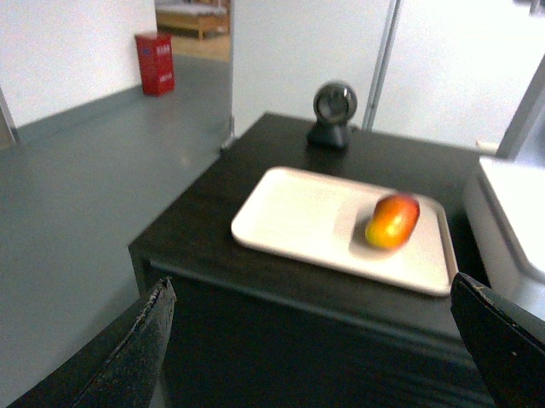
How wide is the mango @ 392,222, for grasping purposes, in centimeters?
about 5.8 cm

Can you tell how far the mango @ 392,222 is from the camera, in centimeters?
about 45.0 cm

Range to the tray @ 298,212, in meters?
about 0.531 m

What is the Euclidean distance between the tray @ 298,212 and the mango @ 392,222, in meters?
about 0.145 m

